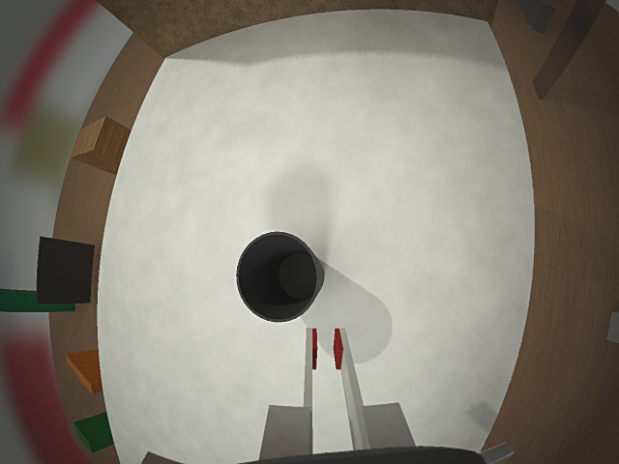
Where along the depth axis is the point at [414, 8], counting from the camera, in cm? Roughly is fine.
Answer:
Maybe 32 cm.
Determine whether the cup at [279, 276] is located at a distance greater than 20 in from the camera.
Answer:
No.
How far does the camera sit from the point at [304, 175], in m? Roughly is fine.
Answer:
Approximately 0.33 m.
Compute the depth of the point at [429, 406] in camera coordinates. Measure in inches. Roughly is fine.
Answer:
About 9 in from the camera.
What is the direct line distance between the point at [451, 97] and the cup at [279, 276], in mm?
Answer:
Looks like 359 mm.
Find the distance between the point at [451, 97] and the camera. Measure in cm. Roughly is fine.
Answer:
29 cm or so.
